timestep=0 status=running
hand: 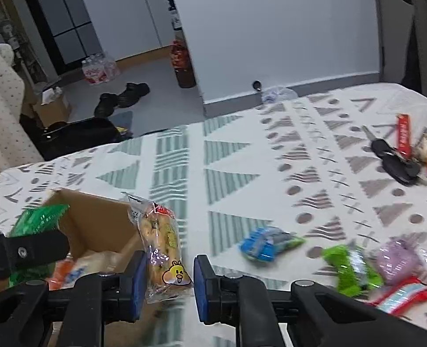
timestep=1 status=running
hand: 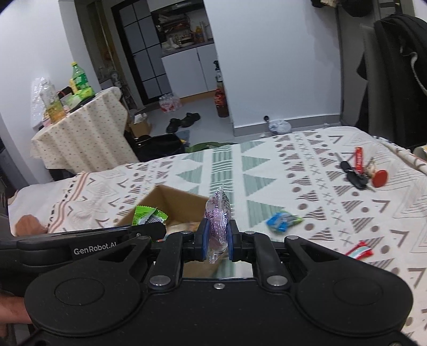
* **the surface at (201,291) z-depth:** 5.2 cm
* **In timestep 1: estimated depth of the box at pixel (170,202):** 38.2 cm
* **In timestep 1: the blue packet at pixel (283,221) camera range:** 31.5 cm
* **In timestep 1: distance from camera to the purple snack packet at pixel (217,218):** 13.3 cm
